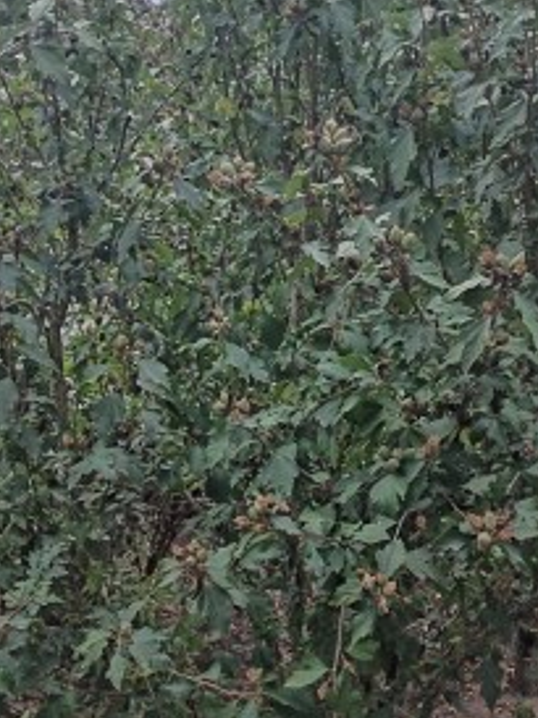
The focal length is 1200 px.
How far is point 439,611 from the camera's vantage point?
1.86m

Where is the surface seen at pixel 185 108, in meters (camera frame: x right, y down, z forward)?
(-0.15, -0.44, 2.17)

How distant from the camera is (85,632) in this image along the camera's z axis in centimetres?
178

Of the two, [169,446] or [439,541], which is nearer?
[439,541]

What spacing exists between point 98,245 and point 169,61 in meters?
0.54

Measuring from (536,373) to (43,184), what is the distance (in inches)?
31.8

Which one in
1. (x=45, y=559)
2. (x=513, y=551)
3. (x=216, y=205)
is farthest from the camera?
(x=216, y=205)

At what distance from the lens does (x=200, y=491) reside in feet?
6.35

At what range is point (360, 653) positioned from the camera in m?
1.57

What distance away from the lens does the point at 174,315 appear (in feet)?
6.37

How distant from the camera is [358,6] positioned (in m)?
1.91

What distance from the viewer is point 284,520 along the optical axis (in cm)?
153

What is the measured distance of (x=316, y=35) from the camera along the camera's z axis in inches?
77.1

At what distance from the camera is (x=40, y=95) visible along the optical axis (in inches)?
78.2

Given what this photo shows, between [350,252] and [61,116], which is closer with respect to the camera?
[350,252]

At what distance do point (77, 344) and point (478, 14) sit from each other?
798 mm

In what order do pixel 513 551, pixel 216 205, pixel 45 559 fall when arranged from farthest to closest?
1. pixel 216 205
2. pixel 45 559
3. pixel 513 551

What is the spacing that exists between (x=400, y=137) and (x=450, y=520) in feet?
1.78

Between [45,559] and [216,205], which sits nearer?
[45,559]

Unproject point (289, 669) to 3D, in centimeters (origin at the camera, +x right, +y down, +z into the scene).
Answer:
(3, 46, 175)

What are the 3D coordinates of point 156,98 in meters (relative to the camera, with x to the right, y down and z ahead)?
(-0.19, -0.44, 2.11)

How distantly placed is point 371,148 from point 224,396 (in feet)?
1.50

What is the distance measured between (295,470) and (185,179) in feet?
1.61
